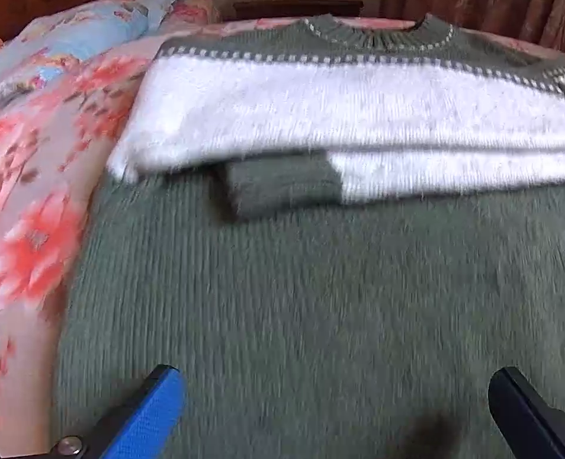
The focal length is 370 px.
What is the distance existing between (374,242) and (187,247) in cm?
8.2

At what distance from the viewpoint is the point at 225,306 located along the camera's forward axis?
13.9cm

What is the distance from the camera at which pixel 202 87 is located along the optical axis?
22.0 cm

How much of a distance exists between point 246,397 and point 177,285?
0.06 meters

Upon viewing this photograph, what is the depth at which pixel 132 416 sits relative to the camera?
0.284 feet

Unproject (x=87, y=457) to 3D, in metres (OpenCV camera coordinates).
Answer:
(-0.051, 0.054, 0.068)

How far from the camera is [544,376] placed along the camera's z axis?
108 millimetres

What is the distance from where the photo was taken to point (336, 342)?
0.13 meters

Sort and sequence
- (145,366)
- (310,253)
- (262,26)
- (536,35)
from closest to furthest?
(145,366), (310,253), (262,26), (536,35)

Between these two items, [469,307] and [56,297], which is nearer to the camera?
[469,307]

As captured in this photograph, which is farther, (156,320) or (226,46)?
(226,46)

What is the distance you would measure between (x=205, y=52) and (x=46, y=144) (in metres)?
0.14

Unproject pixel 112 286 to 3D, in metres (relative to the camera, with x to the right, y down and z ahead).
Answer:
(-0.074, 0.023, 0.143)

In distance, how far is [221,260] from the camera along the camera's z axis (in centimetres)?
15.2

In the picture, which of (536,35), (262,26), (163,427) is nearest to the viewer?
(163,427)

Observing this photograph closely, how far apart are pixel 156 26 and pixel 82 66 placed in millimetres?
823

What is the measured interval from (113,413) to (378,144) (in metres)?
0.17

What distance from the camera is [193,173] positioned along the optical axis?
188mm

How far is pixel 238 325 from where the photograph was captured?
0.437ft

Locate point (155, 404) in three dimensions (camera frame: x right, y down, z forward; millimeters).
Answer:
(-40, 51, 97)

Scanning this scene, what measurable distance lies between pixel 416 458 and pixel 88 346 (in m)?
0.13

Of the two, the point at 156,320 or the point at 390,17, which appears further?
the point at 390,17

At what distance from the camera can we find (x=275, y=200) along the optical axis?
0.537ft
